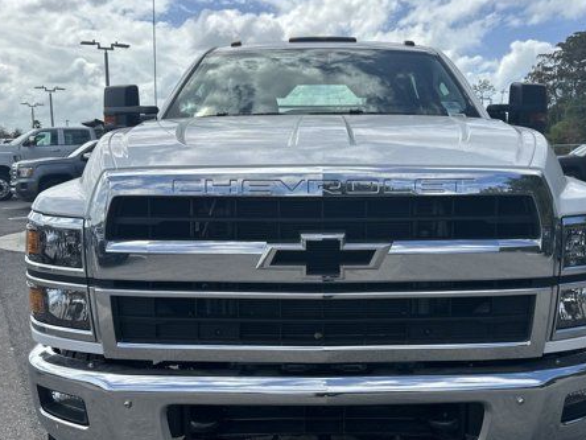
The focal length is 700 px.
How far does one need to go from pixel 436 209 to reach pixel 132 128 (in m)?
1.53

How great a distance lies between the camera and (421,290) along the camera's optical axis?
2252 millimetres

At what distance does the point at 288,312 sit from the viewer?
2.30 meters

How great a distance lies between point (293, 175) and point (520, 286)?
32.8 inches

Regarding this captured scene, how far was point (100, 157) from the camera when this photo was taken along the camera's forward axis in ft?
8.51

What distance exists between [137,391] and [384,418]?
2.70 ft

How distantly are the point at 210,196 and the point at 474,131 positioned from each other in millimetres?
1210

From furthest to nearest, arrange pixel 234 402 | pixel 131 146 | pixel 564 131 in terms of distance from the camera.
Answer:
pixel 564 131 → pixel 131 146 → pixel 234 402

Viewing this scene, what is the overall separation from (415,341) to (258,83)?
6.92 ft

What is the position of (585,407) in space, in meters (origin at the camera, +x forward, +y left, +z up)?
(2.35, -1.02, -0.65)

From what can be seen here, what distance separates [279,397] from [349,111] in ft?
6.19

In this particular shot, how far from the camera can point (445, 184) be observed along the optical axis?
2230 millimetres

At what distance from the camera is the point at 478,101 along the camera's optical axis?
4.01 m

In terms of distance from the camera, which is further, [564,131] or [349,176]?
[564,131]

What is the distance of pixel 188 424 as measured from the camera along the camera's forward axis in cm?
232

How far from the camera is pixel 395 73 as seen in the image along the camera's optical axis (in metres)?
4.05

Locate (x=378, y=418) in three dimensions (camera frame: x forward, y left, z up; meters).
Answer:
(2.33, -0.29, -0.67)

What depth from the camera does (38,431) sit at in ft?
12.2

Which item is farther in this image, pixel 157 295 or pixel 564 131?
pixel 564 131

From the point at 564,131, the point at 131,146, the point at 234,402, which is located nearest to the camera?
the point at 234,402

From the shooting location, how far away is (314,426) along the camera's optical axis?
231cm

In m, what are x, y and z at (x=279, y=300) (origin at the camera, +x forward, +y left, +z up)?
(2.28, 0.05, -0.26)
